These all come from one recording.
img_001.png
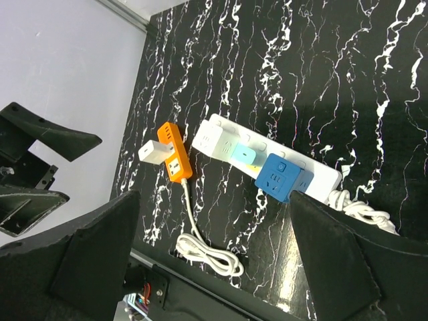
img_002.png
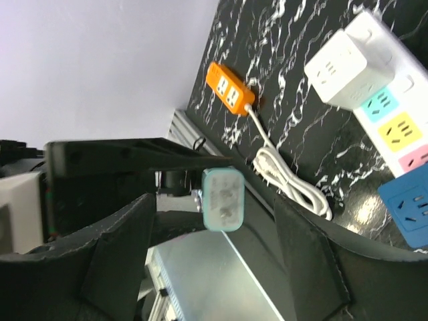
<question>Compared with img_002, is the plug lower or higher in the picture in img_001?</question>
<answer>lower</answer>
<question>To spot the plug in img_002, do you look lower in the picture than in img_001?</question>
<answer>no</answer>
